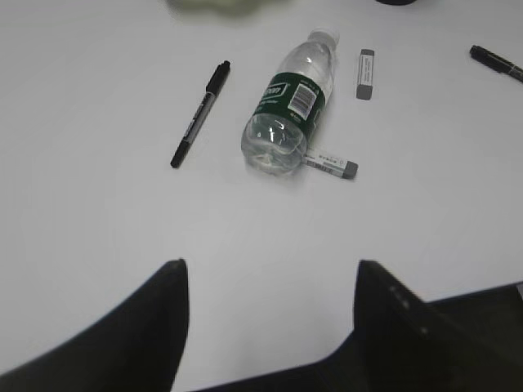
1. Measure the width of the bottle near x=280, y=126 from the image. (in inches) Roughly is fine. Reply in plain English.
The bottle near x=280, y=126 is approximately 2 in in width.
